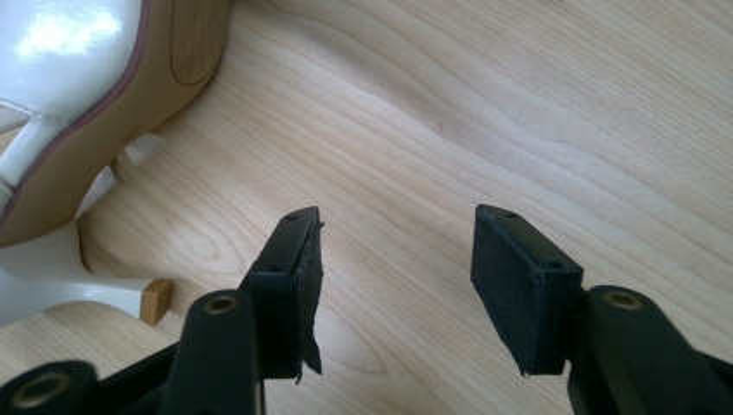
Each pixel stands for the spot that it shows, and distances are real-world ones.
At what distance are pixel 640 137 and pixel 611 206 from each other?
3.3 cm

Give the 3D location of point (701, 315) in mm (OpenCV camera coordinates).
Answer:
(137, 45, 153)

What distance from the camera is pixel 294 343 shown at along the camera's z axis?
7.4 centimetres

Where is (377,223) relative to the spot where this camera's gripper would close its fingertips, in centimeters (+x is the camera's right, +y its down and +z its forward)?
(-0.4, 0.1, 5.3)

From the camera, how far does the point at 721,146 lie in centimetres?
15.9

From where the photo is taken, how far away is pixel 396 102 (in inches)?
6.72

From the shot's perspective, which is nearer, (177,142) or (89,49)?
(89,49)

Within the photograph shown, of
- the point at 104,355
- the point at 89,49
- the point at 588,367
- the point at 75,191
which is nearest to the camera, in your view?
the point at 588,367

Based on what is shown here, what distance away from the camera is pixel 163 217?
0.17m

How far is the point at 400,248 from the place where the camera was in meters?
0.16

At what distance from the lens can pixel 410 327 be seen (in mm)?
160

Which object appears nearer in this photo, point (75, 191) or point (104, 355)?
point (75, 191)

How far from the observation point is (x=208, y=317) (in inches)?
2.54

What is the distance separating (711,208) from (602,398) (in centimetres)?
14.6

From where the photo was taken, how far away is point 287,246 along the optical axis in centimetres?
8.2

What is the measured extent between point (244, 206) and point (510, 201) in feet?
0.39

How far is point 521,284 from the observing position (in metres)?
0.08

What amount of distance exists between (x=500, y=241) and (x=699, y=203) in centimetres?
13.2

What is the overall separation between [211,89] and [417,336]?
0.15 m

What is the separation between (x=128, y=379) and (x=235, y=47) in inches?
6.25

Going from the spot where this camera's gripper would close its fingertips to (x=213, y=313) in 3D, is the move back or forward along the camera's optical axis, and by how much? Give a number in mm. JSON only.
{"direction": "back", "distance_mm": 47}

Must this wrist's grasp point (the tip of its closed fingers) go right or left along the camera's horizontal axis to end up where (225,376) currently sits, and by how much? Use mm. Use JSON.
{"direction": "left", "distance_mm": 28}

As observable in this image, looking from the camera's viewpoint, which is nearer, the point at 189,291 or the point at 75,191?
the point at 75,191

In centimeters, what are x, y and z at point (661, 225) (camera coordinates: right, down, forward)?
(12.5, 0.8, 15.8)

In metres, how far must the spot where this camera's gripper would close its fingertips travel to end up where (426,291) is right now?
0.06

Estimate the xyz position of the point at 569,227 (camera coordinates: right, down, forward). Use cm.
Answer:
(8.7, 0.9, 16.0)

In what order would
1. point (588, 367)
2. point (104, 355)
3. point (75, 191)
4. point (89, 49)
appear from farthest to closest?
point (104, 355), point (75, 191), point (89, 49), point (588, 367)
